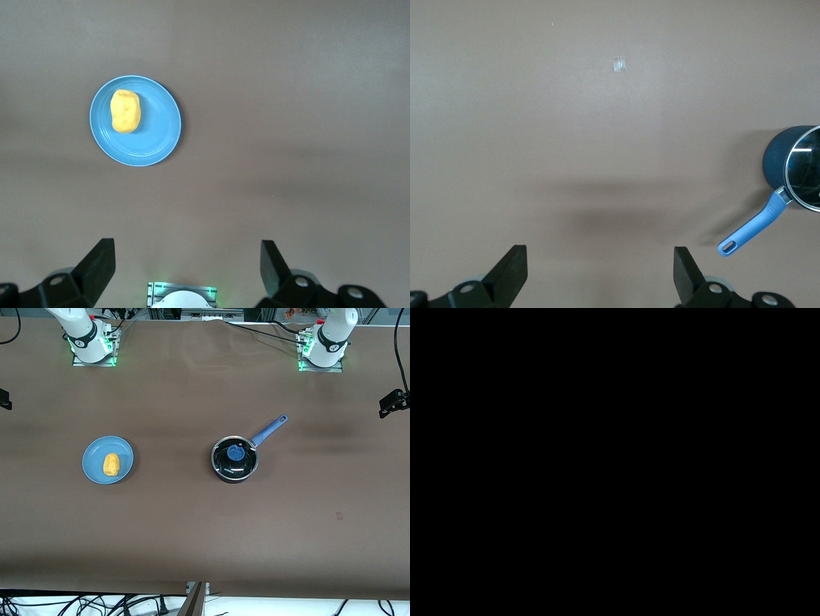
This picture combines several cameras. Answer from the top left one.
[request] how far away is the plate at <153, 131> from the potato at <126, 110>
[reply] Around 8.3 centimetres.
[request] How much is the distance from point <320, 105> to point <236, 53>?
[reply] Around 21.7 centimetres.
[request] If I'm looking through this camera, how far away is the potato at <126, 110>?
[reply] Around 49.9 centimetres.
